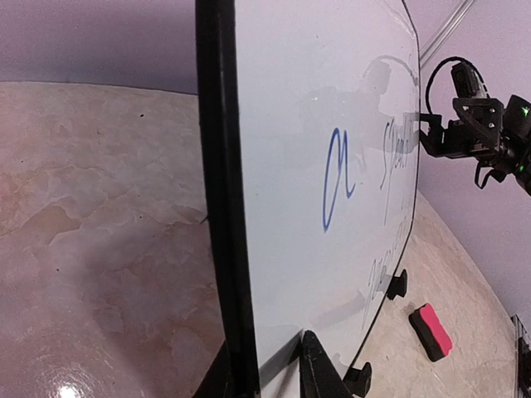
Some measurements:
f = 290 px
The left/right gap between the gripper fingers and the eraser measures nineteen centimetres right.
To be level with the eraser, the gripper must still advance eleven centimetres.
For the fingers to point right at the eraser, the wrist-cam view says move down.
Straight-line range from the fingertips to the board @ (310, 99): eight centimetres.
